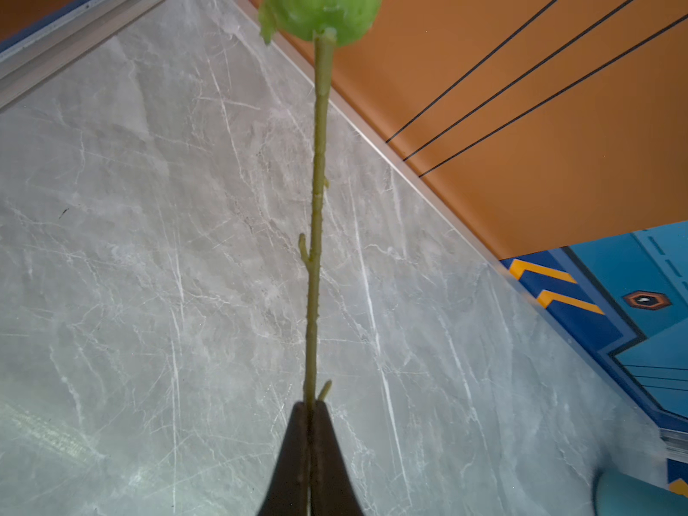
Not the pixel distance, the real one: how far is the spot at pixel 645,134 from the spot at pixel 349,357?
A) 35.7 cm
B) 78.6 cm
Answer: A) 35.7 cm
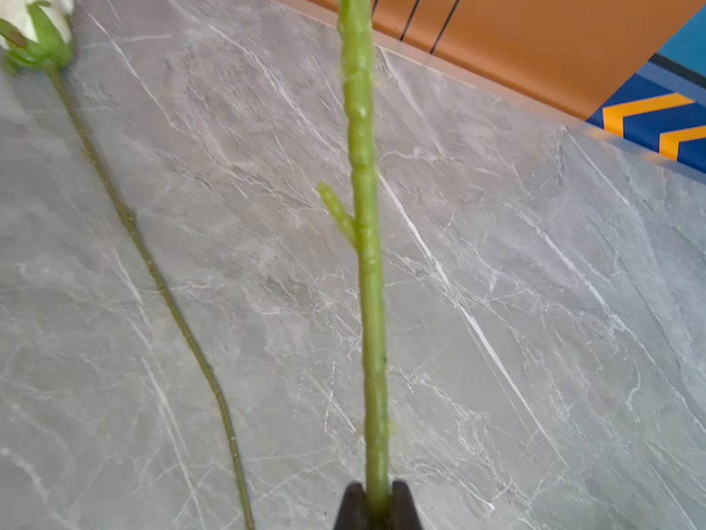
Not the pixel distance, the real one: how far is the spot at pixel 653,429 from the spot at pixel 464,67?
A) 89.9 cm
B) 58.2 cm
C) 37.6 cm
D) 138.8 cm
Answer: C) 37.6 cm
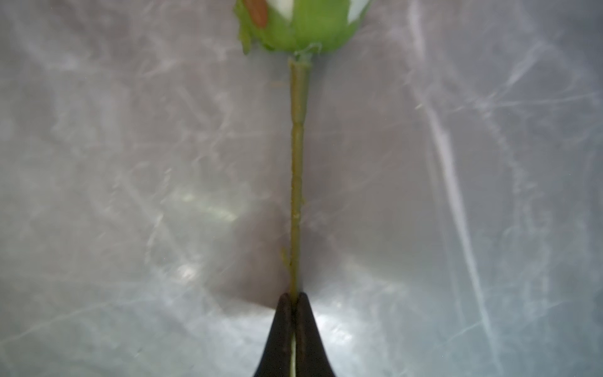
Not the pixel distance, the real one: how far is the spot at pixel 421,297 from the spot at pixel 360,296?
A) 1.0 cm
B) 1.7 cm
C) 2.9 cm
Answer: C) 2.9 cm
